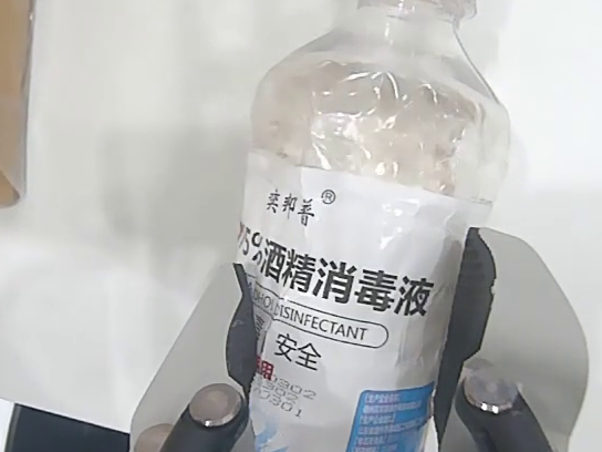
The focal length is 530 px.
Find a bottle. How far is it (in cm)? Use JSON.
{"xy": [380, 149], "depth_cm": 10.7}
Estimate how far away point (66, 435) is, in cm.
61.8
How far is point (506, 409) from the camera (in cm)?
8.5
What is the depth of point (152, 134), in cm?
18.3
